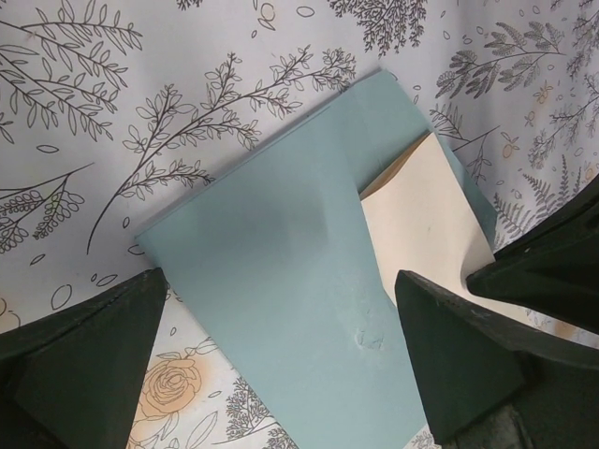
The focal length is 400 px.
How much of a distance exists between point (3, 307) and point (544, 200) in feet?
1.011

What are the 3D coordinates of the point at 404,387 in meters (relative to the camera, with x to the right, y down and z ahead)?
(0.064, 0.100, 0.248)

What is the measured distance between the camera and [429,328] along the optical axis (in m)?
0.117

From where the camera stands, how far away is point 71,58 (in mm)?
120

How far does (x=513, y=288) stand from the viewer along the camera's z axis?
219 millimetres

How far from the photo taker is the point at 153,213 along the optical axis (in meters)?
0.144

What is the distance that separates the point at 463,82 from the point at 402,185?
0.218 feet

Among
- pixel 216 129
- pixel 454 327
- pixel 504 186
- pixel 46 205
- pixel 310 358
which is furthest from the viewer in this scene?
pixel 504 186

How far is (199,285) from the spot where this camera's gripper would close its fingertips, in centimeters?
3.4

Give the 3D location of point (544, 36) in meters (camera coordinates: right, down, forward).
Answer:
(0.141, -0.109, 0.237)

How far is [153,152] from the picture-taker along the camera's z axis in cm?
13.9

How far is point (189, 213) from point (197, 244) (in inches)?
0.51

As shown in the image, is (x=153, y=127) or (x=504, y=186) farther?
(x=504, y=186)

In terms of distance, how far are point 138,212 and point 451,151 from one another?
163mm

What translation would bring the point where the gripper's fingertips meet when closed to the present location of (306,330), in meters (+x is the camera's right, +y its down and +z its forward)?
(0.012, 0.031, 0.044)

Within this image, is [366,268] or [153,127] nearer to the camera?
[153,127]

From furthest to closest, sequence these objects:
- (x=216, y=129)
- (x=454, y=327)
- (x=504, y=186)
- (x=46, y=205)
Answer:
(x=504, y=186)
(x=216, y=129)
(x=46, y=205)
(x=454, y=327)

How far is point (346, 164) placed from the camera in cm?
18.2

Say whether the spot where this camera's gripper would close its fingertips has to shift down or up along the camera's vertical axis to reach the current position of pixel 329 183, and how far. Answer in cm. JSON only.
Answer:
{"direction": "up", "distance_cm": 3.8}

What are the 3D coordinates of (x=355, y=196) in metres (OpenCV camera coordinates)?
(0.025, -0.013, 0.187)

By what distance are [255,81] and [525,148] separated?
0.187 meters

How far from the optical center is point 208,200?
6.04 inches

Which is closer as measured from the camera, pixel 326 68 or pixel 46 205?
pixel 46 205

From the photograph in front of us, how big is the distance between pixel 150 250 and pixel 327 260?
0.080 meters

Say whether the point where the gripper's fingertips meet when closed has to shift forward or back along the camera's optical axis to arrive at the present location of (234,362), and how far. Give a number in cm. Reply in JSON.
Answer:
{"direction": "forward", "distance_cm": 2.9}

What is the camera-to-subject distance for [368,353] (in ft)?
0.727

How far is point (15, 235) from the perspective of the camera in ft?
0.402
